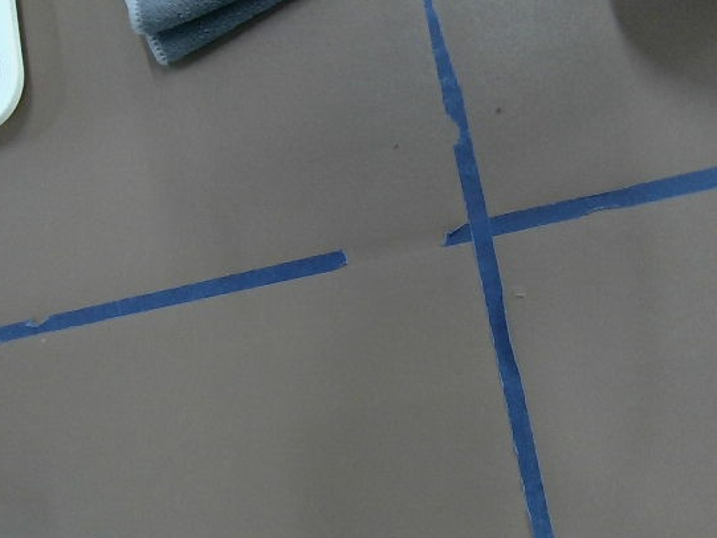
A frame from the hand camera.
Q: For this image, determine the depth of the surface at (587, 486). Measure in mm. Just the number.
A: 302
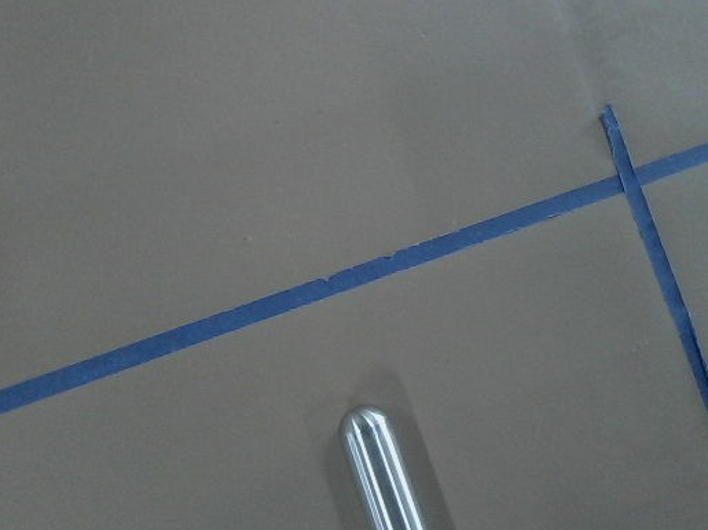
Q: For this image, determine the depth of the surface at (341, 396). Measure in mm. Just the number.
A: 300
